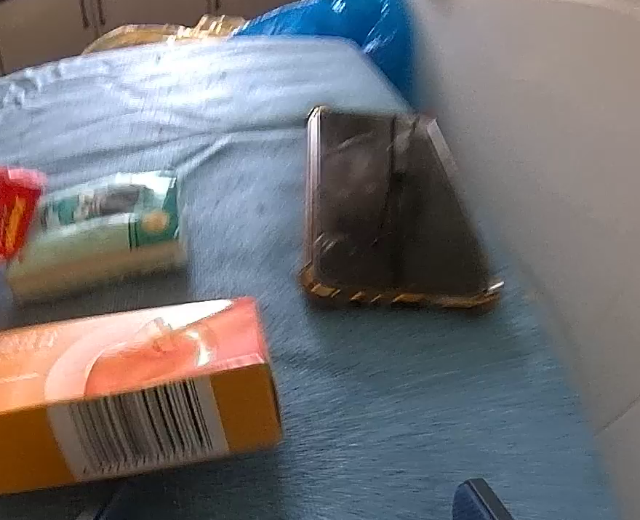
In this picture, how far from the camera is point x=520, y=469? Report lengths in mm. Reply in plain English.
126 mm.

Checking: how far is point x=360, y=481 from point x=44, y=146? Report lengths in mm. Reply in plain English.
About 278 mm.

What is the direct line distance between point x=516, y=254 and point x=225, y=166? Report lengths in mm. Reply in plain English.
Somewhere around 291 mm.

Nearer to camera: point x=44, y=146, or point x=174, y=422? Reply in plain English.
Looks like point x=174, y=422.

